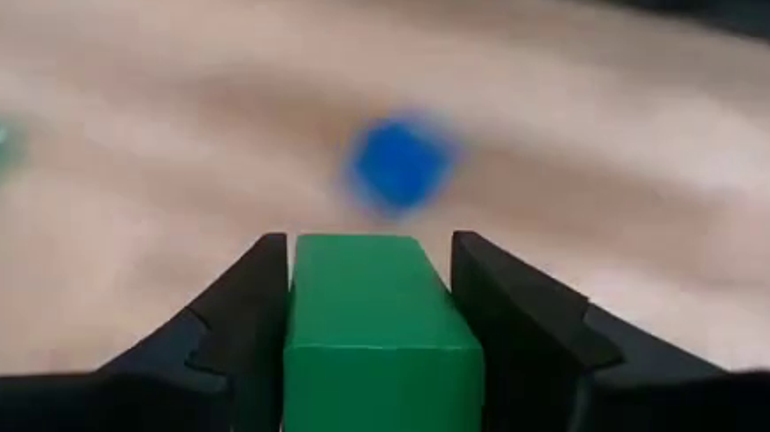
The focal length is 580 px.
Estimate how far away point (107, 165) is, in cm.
28.3
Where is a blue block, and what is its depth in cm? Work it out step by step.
Position in the image: (404, 158)
Edge pixels: (369, 201), (431, 124)
Span in the image = √((431 − 369)² + (201 − 124)²) = 99 px
Real span ≈ 4.0 cm
Depth = focal length × real span ÷ span in the image = 580 × 4.0 ÷ 99 = 23.4 cm
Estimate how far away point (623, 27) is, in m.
0.23
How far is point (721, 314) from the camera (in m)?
0.22
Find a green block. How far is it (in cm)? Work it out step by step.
Position in the image: (385, 358)
Edge pixels: (285, 355), (482, 355)
Span in the image = 482 − 285 = 197 px
Real span ≈ 2.6 cm
Depth = focal length × real span ÷ span in the image = 580 × 2.6 ÷ 197 = 7.7 cm
